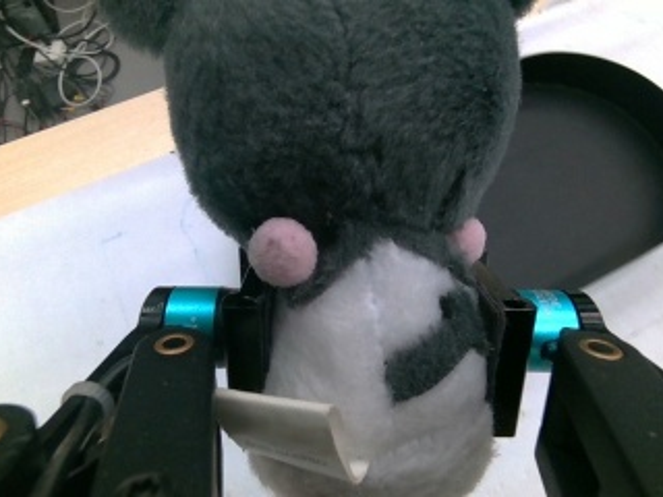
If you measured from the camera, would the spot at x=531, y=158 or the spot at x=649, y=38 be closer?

The spot at x=531, y=158.

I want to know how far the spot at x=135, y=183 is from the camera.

29.9 cm.

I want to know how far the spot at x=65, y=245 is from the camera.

27.9 cm.

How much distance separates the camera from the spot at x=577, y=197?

30.3 cm.

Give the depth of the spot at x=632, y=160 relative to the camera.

31.5 cm.

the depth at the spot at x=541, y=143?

32.0 cm.

